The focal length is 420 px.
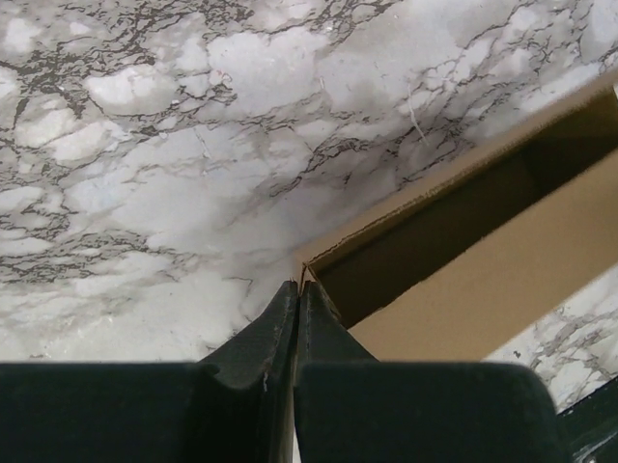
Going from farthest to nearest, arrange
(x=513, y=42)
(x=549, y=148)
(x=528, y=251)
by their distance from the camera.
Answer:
1. (x=513, y=42)
2. (x=549, y=148)
3. (x=528, y=251)

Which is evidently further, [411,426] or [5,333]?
[5,333]

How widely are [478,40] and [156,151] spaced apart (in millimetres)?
206

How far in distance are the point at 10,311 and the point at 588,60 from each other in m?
0.395

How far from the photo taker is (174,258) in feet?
0.752

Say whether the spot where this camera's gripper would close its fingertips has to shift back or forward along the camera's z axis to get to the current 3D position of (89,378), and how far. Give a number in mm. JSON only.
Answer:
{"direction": "back", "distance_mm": 115}

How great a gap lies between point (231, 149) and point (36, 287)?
0.391ft

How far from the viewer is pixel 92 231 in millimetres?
212

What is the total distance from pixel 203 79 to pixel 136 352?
15.2 cm

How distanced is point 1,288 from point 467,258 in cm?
21.9

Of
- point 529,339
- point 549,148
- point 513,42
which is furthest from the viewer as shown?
point 529,339

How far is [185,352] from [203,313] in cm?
2.6

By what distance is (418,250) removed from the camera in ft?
0.878

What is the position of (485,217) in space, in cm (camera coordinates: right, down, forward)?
(11.9, -0.9, 27.8)

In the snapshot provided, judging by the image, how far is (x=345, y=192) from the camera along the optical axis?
254mm

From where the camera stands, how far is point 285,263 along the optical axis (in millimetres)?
252

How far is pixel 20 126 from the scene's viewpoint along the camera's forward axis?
0.631 feet

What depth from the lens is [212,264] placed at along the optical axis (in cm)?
23.7

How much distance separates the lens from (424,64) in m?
0.252

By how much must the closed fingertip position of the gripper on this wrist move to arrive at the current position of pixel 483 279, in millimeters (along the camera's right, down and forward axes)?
(78, 0, 29)

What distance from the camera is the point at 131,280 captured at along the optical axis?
0.224 metres

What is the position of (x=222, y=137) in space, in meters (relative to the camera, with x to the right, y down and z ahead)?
(-0.045, -0.050, 0.223)

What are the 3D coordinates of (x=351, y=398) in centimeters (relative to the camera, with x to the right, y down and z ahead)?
(0.3, 1.3, 3.2)

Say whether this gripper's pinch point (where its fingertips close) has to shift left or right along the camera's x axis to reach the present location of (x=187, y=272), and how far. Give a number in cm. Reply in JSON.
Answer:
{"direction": "left", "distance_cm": 6.4}

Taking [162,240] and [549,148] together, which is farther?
[549,148]

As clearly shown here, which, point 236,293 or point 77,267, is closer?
point 77,267

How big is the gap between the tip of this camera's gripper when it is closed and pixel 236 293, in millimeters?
106
